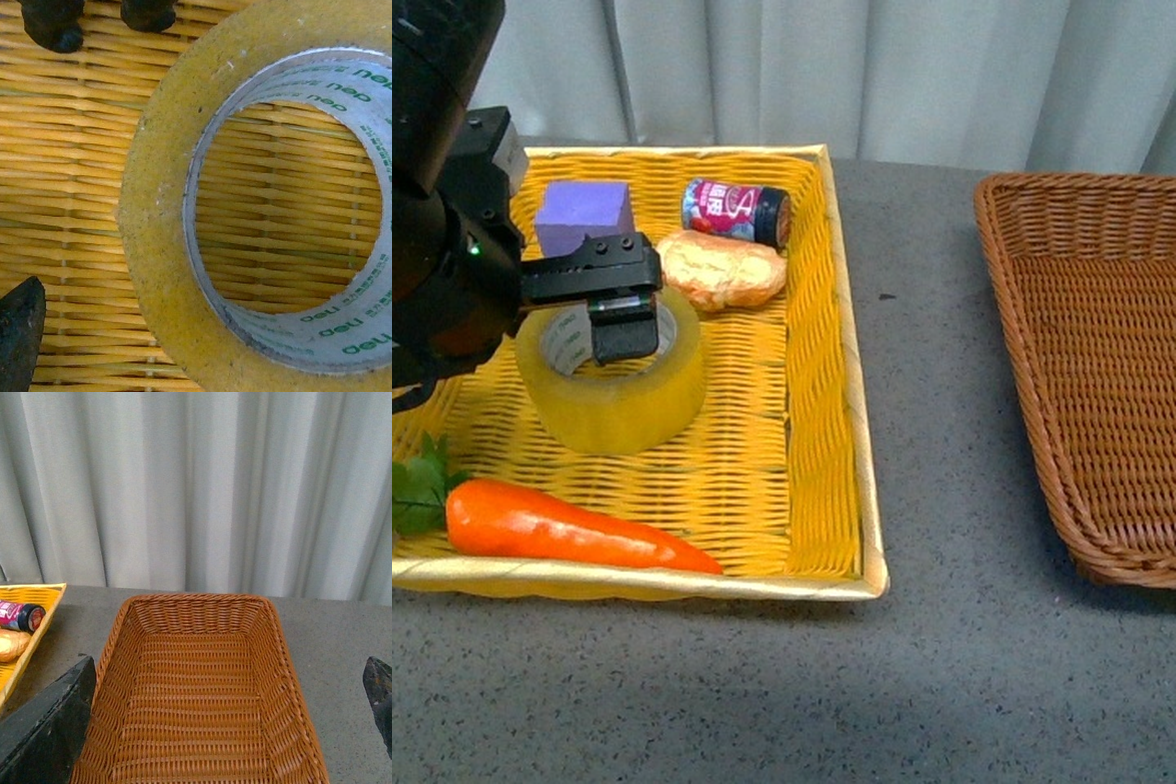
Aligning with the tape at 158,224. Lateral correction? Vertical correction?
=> Left by 16 mm and up by 14 mm
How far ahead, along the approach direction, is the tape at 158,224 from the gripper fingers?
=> 8 mm
